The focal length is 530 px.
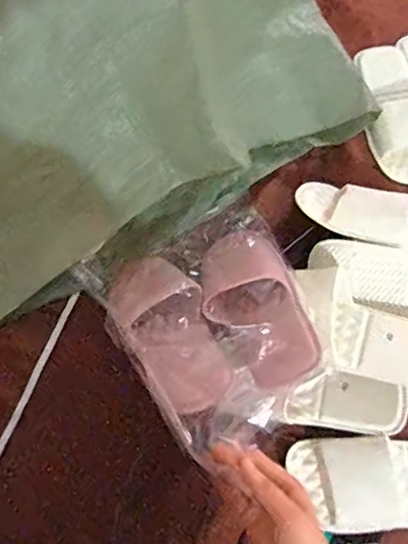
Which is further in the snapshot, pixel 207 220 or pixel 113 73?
pixel 207 220

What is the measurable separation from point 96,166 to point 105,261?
0.437 feet

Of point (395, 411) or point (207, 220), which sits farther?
point (207, 220)

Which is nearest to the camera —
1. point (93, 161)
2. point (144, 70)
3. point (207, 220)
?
point (144, 70)

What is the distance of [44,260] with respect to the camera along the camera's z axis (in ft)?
2.17

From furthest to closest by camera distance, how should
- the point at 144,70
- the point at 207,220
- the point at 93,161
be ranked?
the point at 207,220 > the point at 93,161 > the point at 144,70

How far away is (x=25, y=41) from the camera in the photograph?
0.55m

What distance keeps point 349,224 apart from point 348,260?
0.146 ft

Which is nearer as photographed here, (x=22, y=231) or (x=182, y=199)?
(x=22, y=231)

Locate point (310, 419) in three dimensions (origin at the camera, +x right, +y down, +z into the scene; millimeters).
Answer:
(120, 168, 627)

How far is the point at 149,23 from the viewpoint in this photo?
0.55 meters

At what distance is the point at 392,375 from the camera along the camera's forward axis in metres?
0.63

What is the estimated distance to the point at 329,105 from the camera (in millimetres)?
745

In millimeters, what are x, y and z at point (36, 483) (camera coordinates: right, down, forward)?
(-196, 245, 614)

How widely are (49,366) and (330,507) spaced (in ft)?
1.21

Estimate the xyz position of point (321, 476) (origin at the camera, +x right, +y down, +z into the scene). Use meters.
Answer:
(0.132, 0.230, 0.624)

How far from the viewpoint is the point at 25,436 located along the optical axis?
0.64 m

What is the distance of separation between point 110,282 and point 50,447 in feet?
0.70

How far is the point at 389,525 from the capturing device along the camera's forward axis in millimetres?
609

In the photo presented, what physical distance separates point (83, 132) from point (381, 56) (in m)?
0.47

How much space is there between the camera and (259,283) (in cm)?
62.1

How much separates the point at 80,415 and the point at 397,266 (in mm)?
429

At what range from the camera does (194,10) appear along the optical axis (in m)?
0.56
